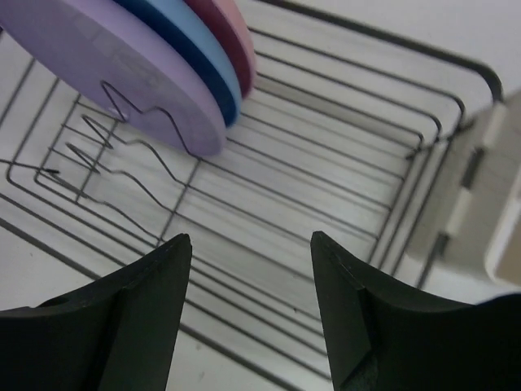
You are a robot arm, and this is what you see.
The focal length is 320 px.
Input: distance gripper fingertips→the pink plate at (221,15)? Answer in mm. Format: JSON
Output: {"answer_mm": 148}
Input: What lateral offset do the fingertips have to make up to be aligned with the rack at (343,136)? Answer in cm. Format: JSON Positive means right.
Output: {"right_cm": 9.0}
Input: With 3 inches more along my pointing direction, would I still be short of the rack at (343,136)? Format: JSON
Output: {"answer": true}
